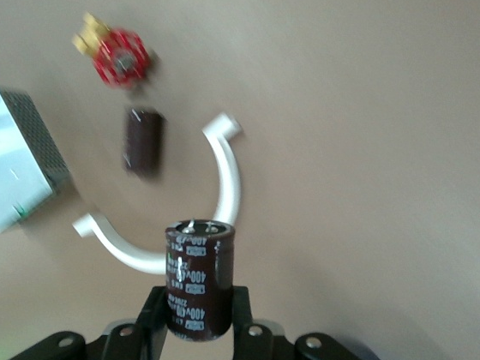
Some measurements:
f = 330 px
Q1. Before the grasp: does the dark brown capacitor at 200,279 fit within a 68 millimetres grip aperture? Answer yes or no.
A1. Yes.

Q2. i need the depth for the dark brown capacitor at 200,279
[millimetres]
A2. 138 millimetres.

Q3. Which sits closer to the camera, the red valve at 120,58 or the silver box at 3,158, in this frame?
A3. The red valve.

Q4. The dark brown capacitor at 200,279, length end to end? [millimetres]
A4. 54 millimetres.

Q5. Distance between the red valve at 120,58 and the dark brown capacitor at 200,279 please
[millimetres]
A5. 235 millimetres.

